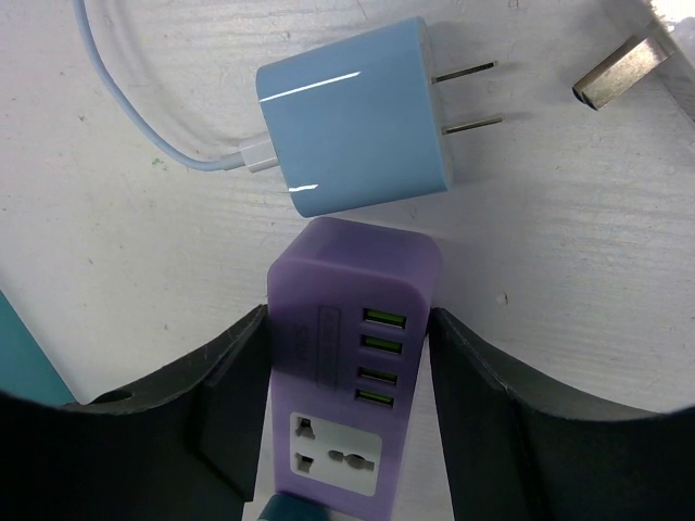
Q1. Tell me, which is farther from the gripper's fingertips: the purple power strip seen at (351, 287) or the plug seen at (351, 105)?
A1. plug

Q2. To be at the purple power strip seen at (351, 287), must the teal power strip seen at (29, 377) go farther from the camera or closer to it?
A2. closer

Q3. Would moving the teal power strip seen at (29, 377) left or right bring it to the horizontal centre of the image?
A3. right

Q4. To get the plug onto the teal power strip seen at (29, 377), is the required image direction down or up?
A4. down

